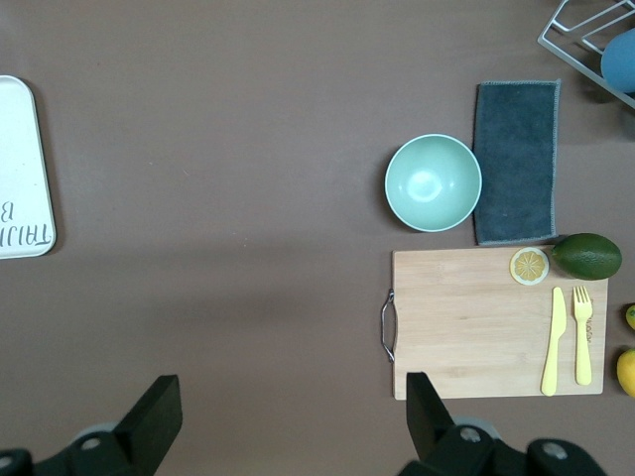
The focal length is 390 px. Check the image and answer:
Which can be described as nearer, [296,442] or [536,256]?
[536,256]

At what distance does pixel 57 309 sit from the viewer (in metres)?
0.598

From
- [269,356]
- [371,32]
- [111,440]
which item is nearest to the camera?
[111,440]

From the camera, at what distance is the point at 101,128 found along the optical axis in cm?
56.9

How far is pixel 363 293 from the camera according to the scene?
0.593m

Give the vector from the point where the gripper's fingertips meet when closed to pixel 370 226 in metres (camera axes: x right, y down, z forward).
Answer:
(0.088, -0.080, 0.419)

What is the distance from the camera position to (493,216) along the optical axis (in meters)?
0.578

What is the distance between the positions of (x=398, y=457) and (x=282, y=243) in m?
0.396

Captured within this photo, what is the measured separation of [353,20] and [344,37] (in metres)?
0.027

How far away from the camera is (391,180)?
0.550 m

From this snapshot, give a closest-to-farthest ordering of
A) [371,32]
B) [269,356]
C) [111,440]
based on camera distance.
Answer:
1. [111,440]
2. [371,32]
3. [269,356]

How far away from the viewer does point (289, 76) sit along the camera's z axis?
56.0cm

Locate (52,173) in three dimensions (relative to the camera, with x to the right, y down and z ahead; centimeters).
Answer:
(-40.6, -10.1, 57.7)

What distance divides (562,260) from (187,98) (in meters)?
0.589

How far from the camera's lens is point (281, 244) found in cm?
58.6

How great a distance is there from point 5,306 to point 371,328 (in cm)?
57.6

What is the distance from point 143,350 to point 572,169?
0.719m

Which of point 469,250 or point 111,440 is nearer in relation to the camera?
point 111,440

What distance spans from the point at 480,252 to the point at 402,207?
0.461 feet

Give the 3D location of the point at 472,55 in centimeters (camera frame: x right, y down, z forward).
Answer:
(22.4, -27.0, 55.7)

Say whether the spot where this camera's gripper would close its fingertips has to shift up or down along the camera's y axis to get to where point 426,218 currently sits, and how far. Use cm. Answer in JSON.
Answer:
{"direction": "up", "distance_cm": 9.0}

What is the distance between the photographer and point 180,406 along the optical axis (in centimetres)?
14.8

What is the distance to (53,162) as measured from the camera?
57.5cm

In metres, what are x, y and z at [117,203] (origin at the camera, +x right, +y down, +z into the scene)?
(-0.308, -0.055, 0.581)

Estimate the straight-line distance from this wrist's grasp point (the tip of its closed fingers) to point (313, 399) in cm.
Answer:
48.8

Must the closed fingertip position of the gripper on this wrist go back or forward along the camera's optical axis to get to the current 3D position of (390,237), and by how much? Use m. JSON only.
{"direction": "forward", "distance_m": 0.421}
